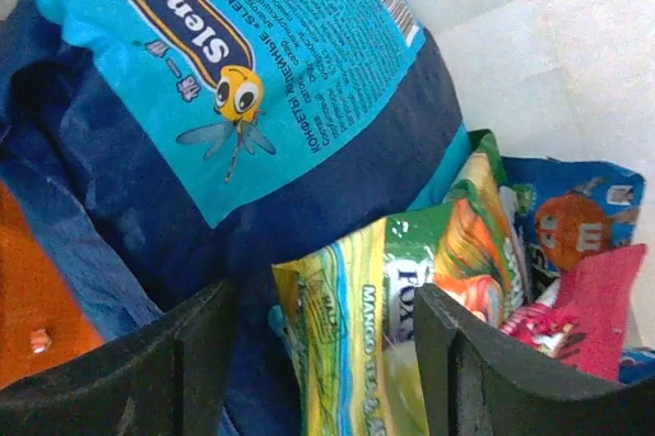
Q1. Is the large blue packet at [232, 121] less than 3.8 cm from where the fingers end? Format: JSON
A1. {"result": false}

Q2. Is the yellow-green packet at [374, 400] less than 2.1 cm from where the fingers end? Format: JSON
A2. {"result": false}

